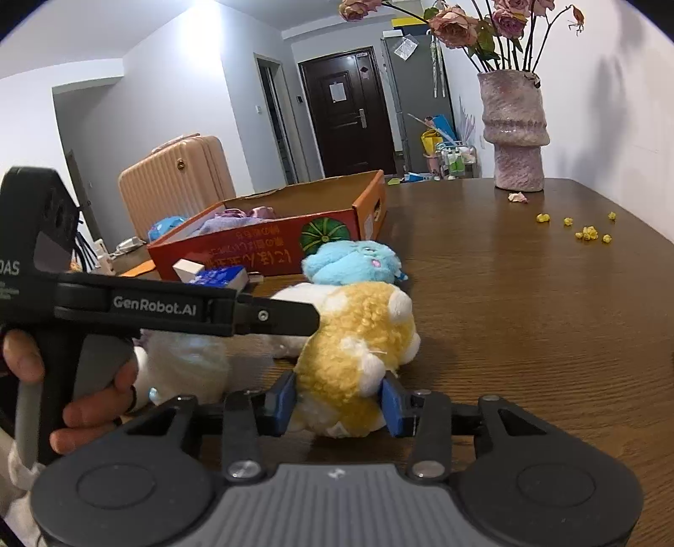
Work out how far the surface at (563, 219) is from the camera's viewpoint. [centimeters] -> About 36.3 cm
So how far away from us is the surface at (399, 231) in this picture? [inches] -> About 16.6 in
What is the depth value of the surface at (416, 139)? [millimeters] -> About 2669 mm
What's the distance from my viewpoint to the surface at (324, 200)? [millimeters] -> About 532 mm
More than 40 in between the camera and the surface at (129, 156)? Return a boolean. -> True
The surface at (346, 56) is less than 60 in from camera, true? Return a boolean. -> False
